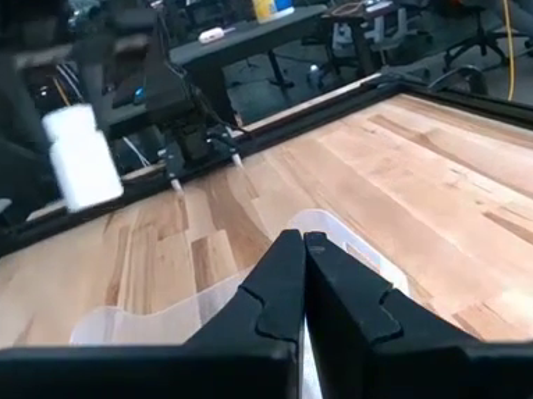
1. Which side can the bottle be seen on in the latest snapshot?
left
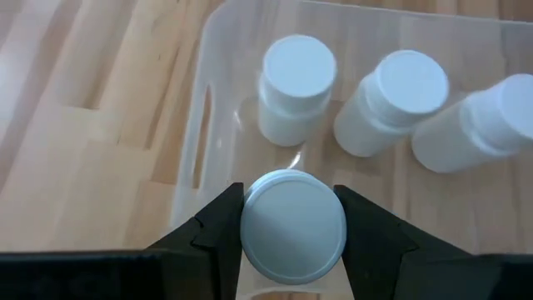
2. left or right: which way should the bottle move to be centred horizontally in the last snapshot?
left
